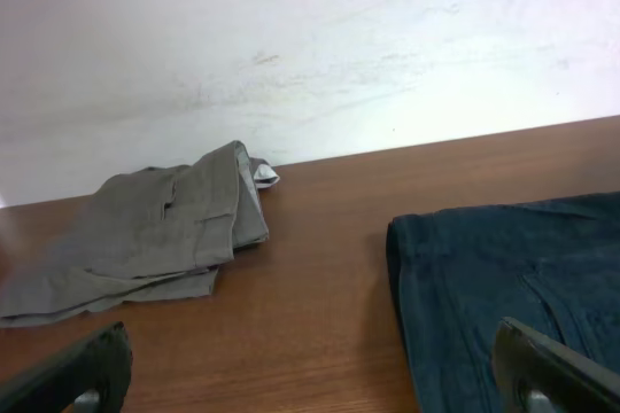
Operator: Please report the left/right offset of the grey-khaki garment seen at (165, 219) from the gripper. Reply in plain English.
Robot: 0.174 m to the left.
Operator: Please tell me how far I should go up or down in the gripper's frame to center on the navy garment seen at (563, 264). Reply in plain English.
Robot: It's 0.107 m down in the gripper's frame.
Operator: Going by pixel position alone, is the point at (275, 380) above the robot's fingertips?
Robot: No.
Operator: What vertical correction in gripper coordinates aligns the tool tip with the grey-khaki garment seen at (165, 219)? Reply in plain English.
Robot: It's 0.133 m down.
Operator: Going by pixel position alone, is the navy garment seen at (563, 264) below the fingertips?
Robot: No.
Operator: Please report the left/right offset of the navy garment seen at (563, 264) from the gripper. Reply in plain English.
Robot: 0.210 m to the right.
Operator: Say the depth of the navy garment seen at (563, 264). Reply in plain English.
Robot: Around 0.310 m.
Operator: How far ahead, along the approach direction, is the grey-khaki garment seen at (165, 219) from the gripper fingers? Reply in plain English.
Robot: Roughly 0.315 m.
